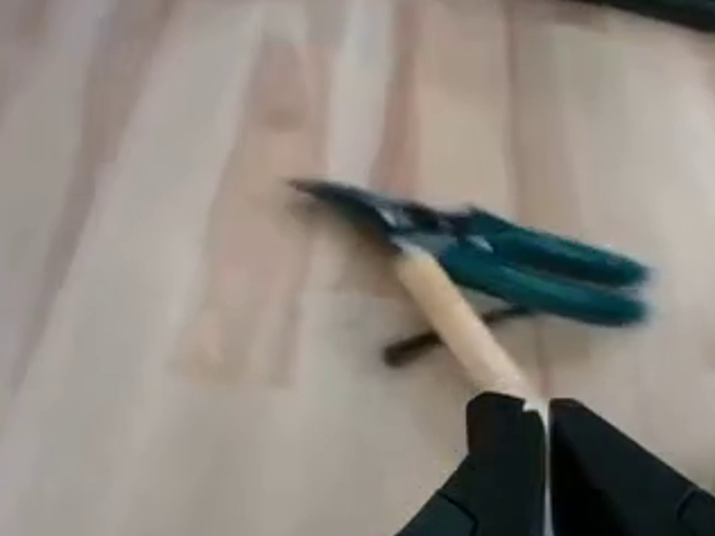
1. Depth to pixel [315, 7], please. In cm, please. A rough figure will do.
44 centimetres
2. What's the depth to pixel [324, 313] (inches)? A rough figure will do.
12 inches
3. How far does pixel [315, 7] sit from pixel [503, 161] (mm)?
146 millimetres
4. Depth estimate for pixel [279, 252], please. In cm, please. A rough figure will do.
32 centimetres
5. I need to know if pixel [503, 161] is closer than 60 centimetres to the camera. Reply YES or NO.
YES
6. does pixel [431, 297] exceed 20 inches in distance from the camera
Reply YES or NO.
NO
